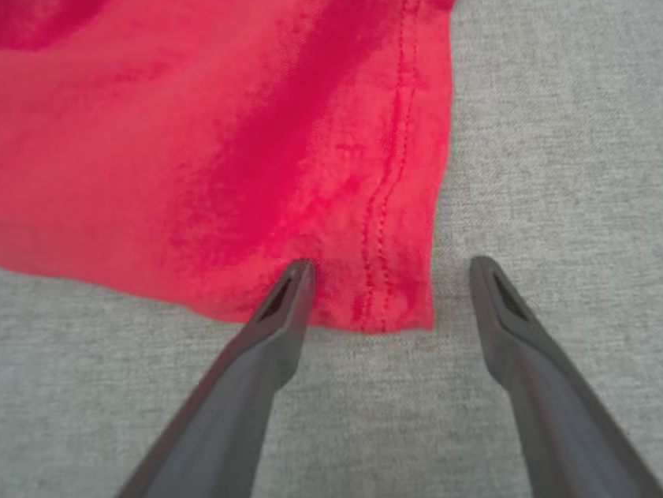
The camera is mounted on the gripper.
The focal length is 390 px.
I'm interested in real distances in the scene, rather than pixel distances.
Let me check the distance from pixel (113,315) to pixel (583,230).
It's about 13.2 cm.

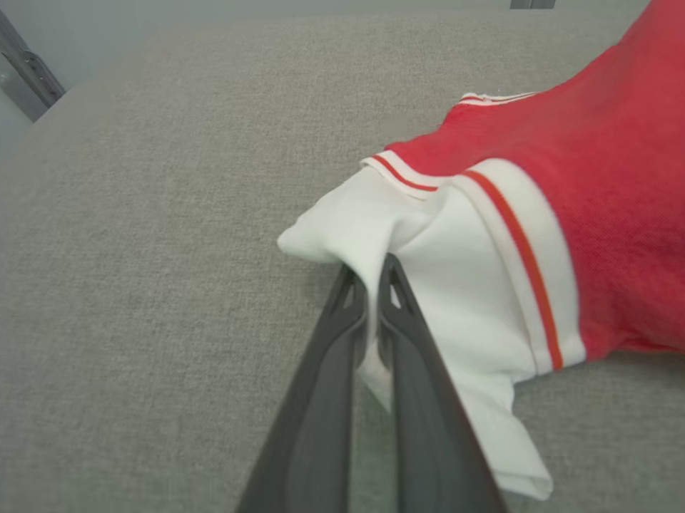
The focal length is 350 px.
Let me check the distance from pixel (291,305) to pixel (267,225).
It's about 4.7 cm.

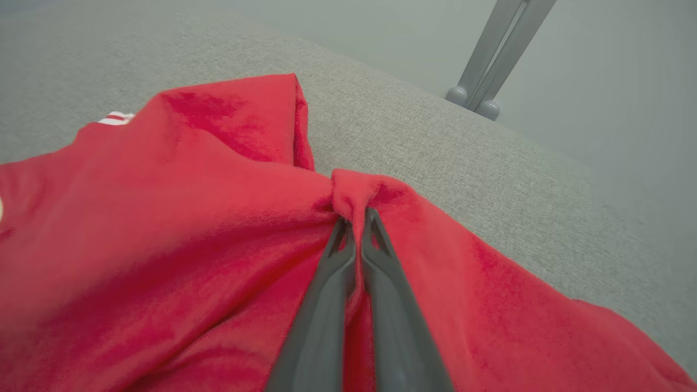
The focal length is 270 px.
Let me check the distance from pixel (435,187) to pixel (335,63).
It's about 17.9 cm.

